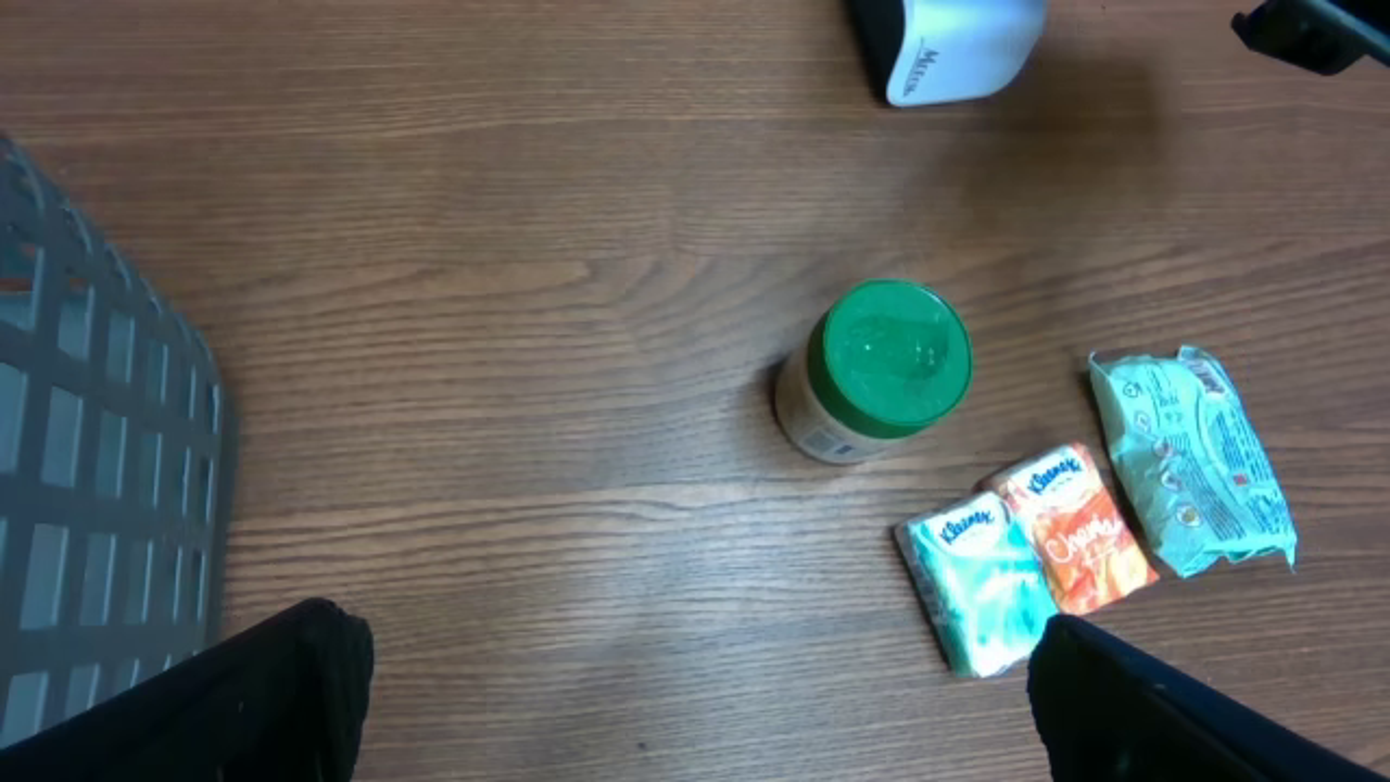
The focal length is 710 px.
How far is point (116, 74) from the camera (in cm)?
37.3
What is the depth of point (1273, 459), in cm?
39.7
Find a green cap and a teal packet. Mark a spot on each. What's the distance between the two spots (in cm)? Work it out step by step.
Green cap: pixel (891, 361), depth ≈ 29.0 cm
Teal packet: pixel (1195, 470), depth ≈ 35.8 cm
Offset in the image plane ≈ 18.3 cm
Depth offset = 35.8 − 29.0 = 6.8 cm
Total distance = √(offset in the image plane² + depth offset²) = √(18.3² + 6.8²) = 19.5 cm
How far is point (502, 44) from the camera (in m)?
0.409
